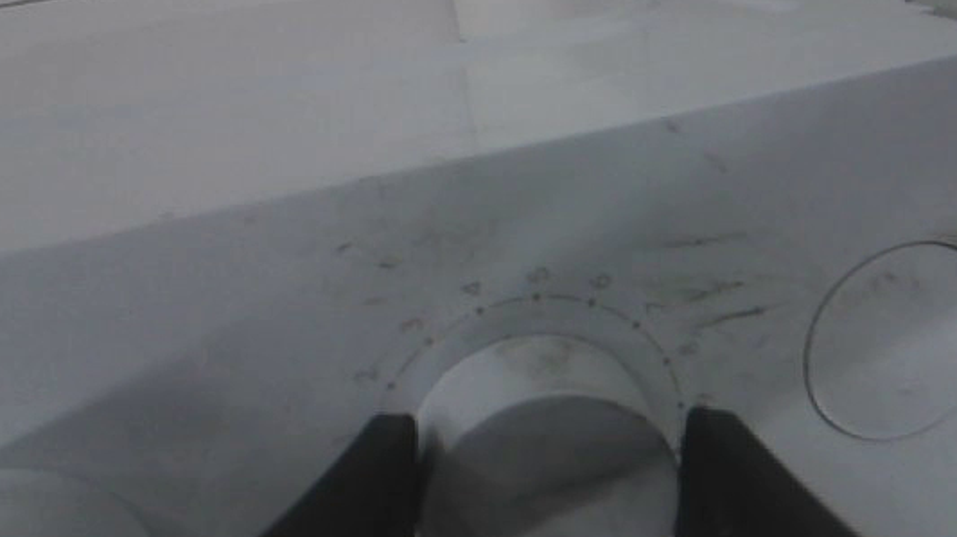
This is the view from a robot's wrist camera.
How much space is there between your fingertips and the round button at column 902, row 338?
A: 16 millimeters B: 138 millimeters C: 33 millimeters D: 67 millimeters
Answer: D
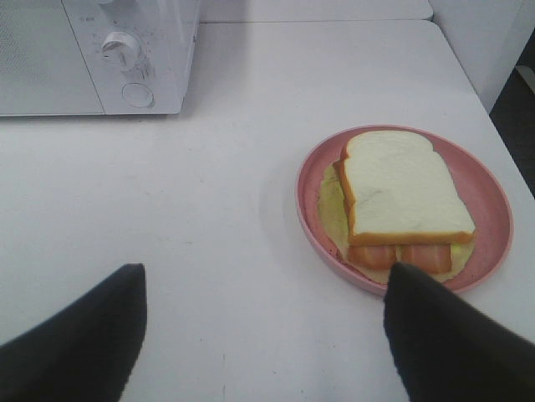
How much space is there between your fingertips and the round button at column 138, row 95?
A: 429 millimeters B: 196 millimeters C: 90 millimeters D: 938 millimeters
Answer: A
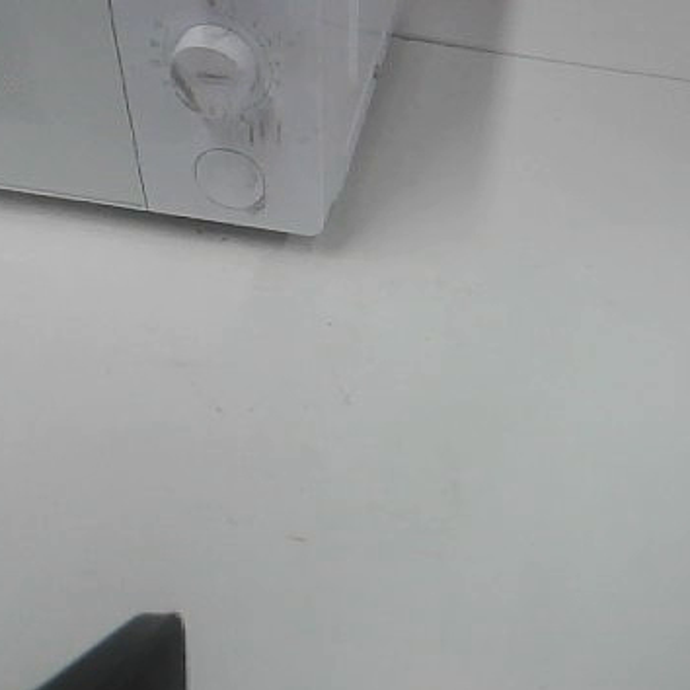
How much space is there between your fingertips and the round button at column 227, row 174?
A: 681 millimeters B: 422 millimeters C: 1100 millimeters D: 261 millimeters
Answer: B
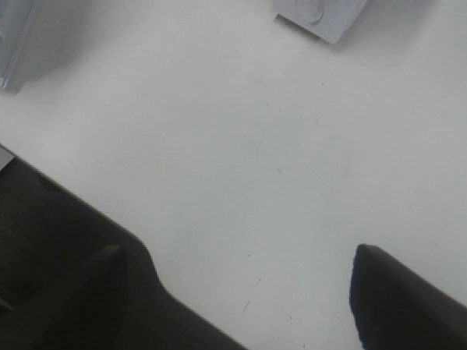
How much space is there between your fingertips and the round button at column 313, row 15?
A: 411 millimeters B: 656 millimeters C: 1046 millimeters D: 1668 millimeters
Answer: A
